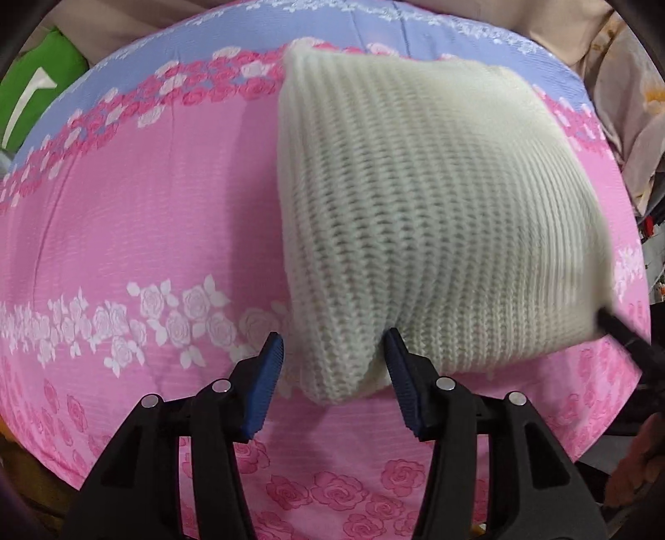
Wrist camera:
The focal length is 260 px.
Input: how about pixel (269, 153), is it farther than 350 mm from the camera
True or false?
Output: False
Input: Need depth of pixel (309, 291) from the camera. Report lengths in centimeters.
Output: Roughly 10.7 cm
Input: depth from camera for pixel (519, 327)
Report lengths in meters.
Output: Roughly 0.101 m
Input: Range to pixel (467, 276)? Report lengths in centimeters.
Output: Roughly 9.9 cm
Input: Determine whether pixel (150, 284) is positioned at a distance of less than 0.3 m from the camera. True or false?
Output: True
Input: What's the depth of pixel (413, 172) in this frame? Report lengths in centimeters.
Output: Roughly 9.3 cm
